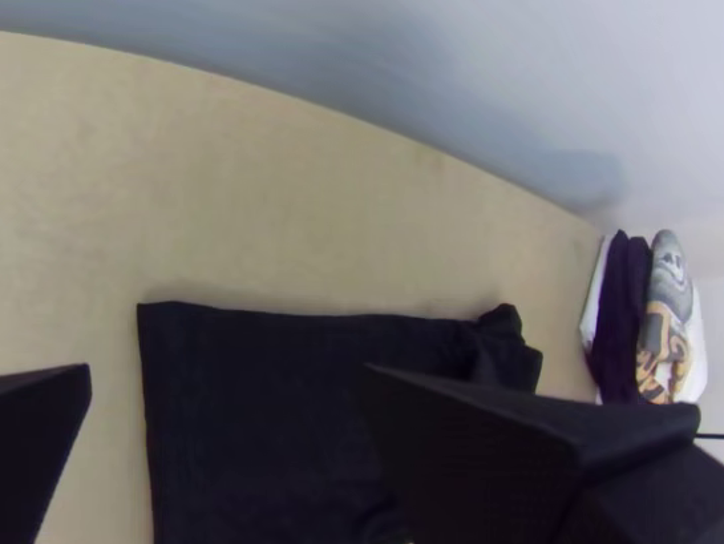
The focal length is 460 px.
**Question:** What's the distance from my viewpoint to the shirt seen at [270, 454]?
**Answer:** 290 millimetres

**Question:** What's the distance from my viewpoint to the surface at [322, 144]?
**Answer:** 347 millimetres

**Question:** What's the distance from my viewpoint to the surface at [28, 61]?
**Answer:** 217 millimetres

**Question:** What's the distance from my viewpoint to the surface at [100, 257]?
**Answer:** 240 millimetres

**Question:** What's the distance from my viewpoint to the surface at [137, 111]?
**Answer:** 262 millimetres

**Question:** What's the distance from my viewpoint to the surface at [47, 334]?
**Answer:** 216 millimetres

